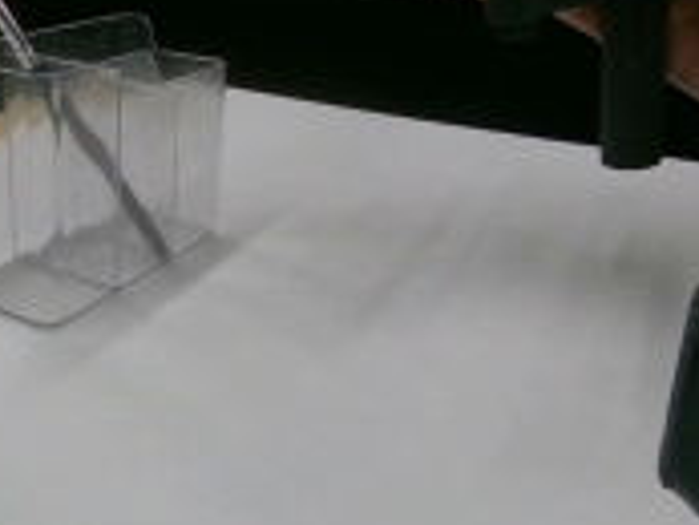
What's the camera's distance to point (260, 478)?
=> 26.2 centimeters.
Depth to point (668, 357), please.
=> 36.8 centimeters.
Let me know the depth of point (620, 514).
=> 27.5 centimeters.
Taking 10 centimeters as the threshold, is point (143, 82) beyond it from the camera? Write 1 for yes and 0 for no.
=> 1
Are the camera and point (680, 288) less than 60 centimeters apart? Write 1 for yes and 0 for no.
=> 1
